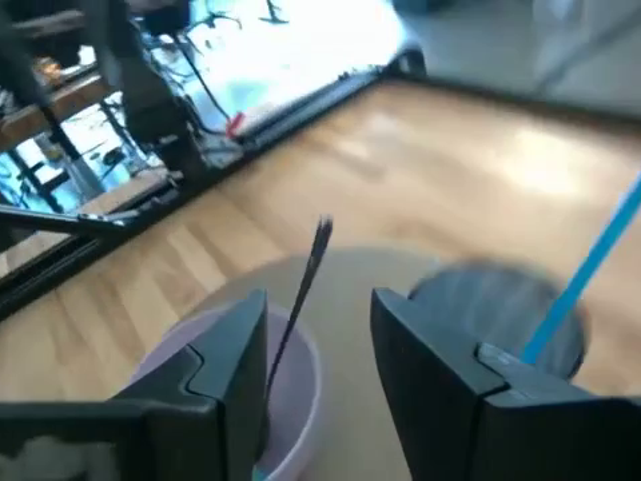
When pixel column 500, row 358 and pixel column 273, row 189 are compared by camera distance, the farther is pixel column 273, row 189.
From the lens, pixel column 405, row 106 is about 0.658m away.
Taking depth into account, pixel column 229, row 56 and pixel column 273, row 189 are 3.675m apart.
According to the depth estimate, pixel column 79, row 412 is 0.033m from the camera.
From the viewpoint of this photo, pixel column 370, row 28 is 3.361m away.
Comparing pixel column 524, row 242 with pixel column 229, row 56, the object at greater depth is pixel column 229, row 56.
